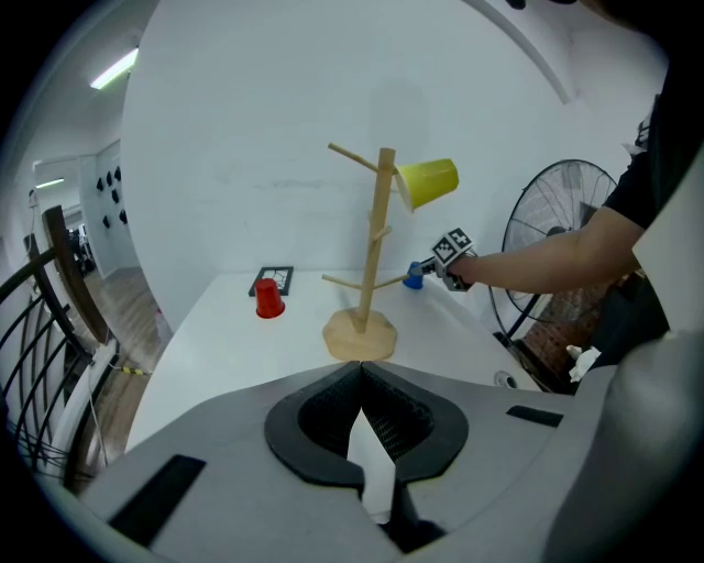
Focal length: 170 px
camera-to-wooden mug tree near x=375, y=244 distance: 245 millimeters
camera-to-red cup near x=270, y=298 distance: 352 millimeters
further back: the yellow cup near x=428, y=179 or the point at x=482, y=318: the point at x=482, y=318
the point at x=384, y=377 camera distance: 85 millimeters
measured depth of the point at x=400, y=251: 623 millimeters
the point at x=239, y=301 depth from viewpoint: 401 millimeters
